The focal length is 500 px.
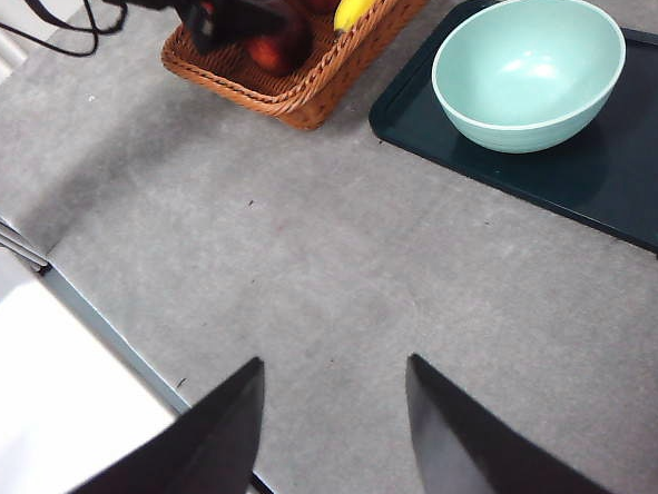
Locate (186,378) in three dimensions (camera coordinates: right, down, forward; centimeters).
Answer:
(-10.5, 9.8, 37.2)

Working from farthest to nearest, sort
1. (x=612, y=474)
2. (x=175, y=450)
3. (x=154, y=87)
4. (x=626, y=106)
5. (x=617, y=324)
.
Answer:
1. (x=154, y=87)
2. (x=626, y=106)
3. (x=617, y=324)
4. (x=612, y=474)
5. (x=175, y=450)

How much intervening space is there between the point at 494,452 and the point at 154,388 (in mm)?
350

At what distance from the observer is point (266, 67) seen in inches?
18.88

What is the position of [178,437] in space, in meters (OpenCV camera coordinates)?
(-0.025, 0.032, 0.084)

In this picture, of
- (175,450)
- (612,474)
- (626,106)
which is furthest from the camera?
(626,106)

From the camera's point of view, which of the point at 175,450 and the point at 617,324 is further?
the point at 617,324

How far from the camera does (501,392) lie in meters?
0.297

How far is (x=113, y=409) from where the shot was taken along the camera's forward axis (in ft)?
1.255

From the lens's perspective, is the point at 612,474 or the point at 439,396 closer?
the point at 439,396

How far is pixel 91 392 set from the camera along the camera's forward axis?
0.396 metres

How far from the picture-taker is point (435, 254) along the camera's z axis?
13.93 inches

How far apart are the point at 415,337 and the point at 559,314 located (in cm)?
8.9

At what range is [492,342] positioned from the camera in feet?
1.024

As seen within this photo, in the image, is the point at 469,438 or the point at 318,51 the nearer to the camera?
the point at 469,438

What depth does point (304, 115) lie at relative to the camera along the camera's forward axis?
0.430 meters

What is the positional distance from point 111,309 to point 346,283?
209 mm

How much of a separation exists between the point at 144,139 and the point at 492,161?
354 millimetres

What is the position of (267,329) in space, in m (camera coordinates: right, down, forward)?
(-0.045, 0.061, 0.370)

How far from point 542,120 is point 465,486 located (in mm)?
346

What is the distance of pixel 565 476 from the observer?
0.234 feet

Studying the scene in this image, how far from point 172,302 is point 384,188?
0.642ft

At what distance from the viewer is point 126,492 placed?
70 mm
